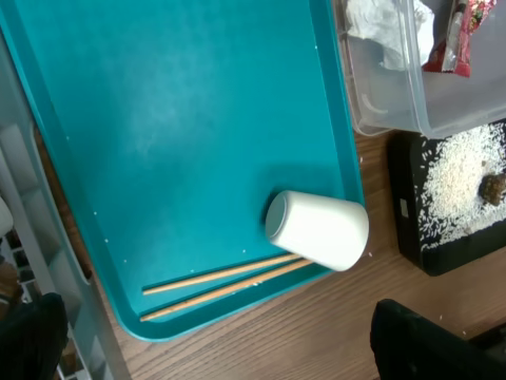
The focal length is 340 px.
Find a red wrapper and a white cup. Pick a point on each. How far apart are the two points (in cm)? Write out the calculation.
Red wrapper: at (462, 52), depth ≈ 36.8 cm
White cup: at (316, 225), depth ≈ 33.4 cm
Difference in the image plane ≈ 25.0 cm
Depth difference = 36.8 - 33.4 = 3.4 cm
Straight-line distance = sqrt(difference in the image plane^2 + depth difference^2) = sqrt(25.0^2 + 3.4^2) = 25.2 cm
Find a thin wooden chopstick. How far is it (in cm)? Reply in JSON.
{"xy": [213, 295], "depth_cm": 37.9}
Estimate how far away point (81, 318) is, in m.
0.279
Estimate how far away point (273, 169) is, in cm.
37.9
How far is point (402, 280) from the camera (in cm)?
46.3
